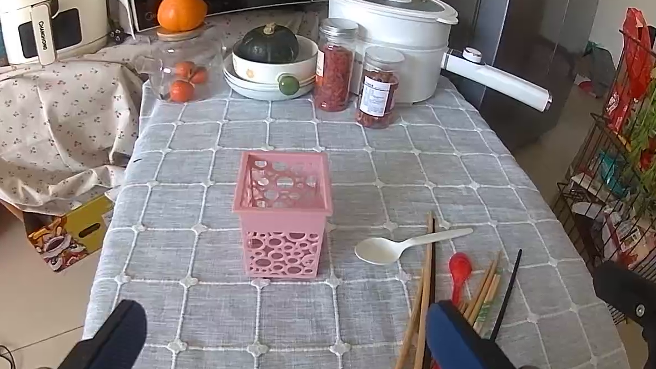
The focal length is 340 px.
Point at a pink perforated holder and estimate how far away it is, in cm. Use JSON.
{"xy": [283, 214], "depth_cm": 25.9}
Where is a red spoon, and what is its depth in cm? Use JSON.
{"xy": [457, 273], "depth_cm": 31.7}
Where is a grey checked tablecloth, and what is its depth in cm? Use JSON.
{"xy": [243, 359], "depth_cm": 26.8}
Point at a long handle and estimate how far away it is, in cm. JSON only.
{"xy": [503, 83], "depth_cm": 45.9}
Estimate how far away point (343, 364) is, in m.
0.265
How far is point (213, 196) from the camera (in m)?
0.400
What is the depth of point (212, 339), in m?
0.280
